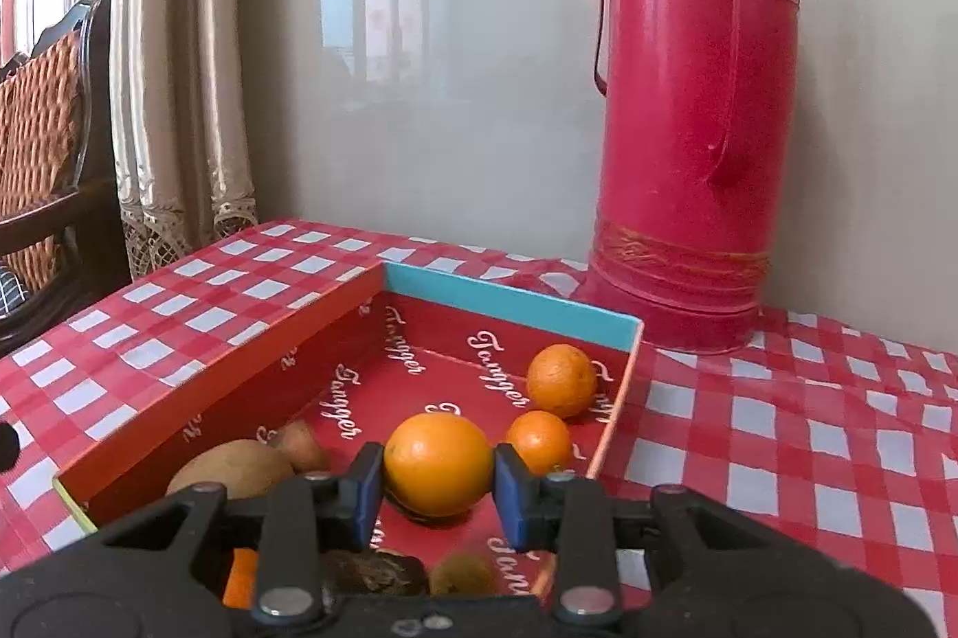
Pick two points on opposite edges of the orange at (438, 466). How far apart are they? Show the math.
Actual span ≈ 2.7 cm
Edges: (438, 412), (438, 517)
Span in pixels = 517 − 412 = 105 px
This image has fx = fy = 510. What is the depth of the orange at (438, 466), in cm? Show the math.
Distance = focal length × actual span ÷ span in pixels = 510 × 2.7 ÷ 105 = 13.1 cm
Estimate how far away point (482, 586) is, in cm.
16.2
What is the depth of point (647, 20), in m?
0.267
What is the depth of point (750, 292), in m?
0.325
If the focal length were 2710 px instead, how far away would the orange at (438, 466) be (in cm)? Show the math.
Distance = focal length × actual span ÷ span in pixels = 2710 × 2.7 ÷ 105 = 69.7 cm
